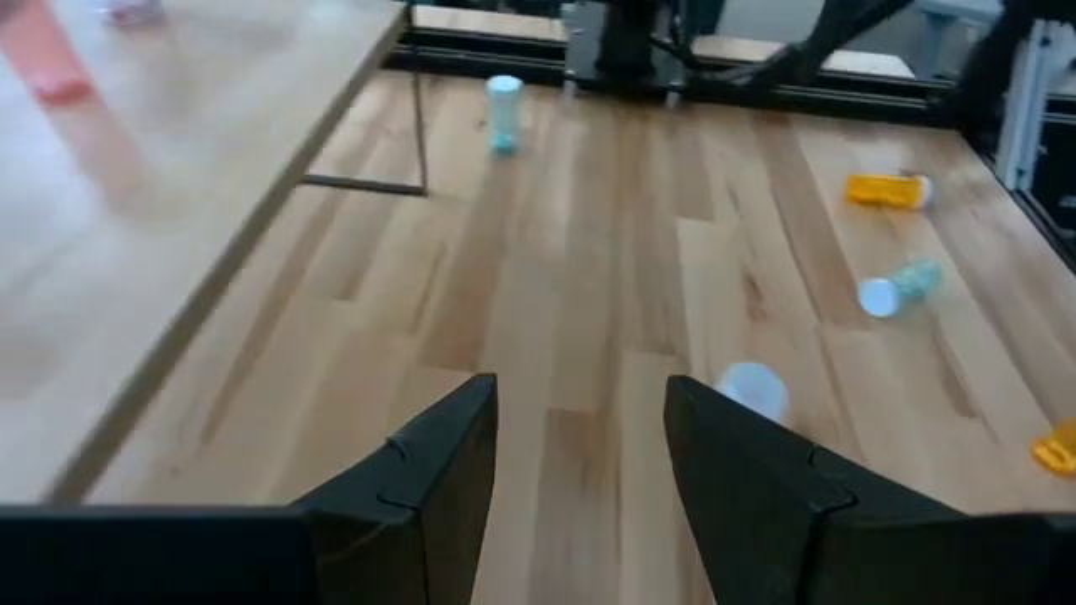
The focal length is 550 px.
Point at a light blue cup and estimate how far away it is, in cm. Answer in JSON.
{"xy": [501, 84], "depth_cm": 45.4}
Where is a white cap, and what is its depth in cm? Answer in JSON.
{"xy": [880, 294], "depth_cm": 37.6}
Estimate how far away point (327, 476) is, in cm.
28.3
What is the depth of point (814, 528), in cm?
6.0
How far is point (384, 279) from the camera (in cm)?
38.0
